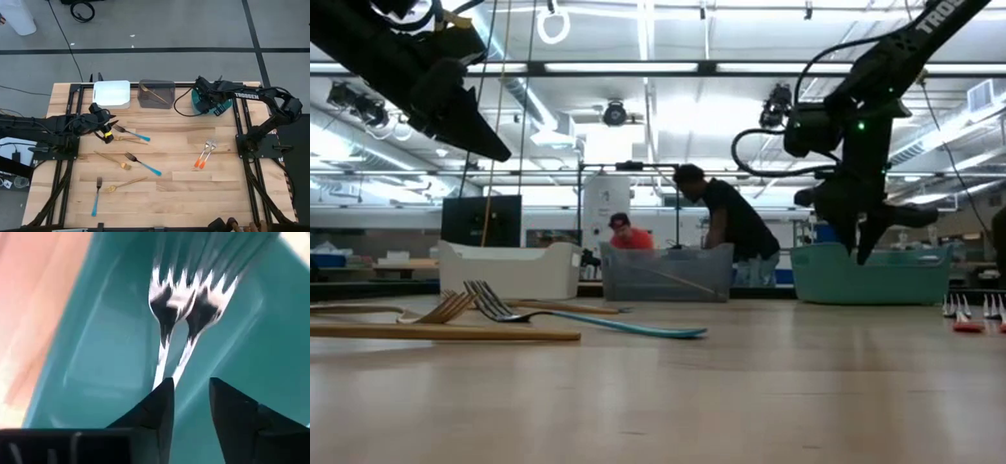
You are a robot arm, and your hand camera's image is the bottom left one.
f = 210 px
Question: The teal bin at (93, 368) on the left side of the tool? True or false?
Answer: True

